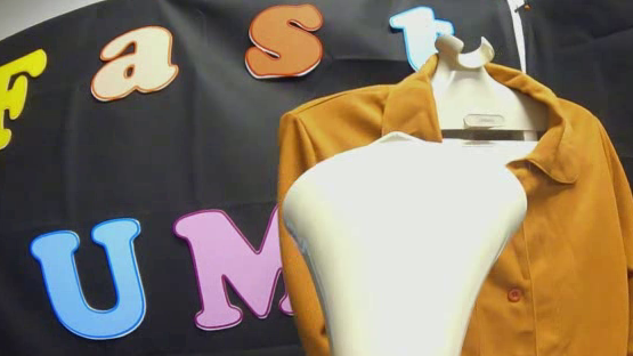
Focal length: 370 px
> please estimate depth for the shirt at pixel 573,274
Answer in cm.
About 32.0 centimetres.
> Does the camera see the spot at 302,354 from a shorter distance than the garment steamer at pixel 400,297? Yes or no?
No.
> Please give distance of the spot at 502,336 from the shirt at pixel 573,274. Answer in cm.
About 11.5 centimetres.
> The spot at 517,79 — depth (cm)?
About 37.8 centimetres.
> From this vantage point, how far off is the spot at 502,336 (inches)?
About 12.0 inches.
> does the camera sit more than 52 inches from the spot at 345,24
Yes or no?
No.
